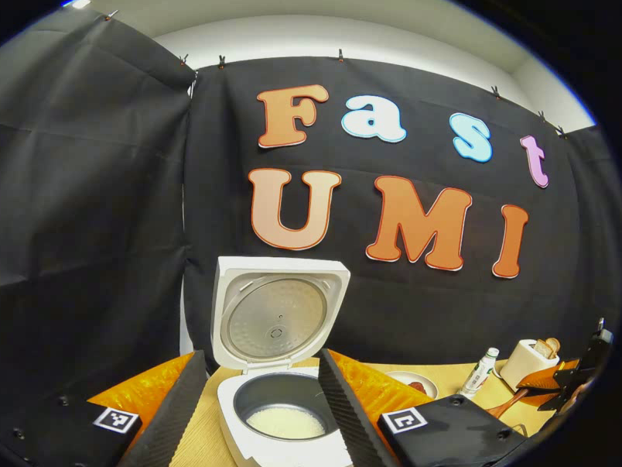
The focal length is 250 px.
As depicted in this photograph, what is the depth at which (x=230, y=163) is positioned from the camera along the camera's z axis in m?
0.886

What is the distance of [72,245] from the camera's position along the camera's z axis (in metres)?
0.397

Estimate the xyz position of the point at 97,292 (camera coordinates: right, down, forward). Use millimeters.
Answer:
(-575, 174, 468)

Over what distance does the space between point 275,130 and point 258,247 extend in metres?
0.503

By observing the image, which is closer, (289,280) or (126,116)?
(289,280)

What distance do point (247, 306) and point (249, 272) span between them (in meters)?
0.069

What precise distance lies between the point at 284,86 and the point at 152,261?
92.4cm

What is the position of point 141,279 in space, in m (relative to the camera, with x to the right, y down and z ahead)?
(-0.542, 0.162, 0.647)

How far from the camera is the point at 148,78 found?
0.597m

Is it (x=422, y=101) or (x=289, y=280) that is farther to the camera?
(x=422, y=101)

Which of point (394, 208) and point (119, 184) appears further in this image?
point (394, 208)

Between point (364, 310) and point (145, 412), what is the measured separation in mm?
839

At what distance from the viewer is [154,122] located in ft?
2.219

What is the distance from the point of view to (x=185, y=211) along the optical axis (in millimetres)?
874

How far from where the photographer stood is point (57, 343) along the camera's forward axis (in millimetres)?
303

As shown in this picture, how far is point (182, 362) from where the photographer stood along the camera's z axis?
0.108 m

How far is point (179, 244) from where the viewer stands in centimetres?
85.7
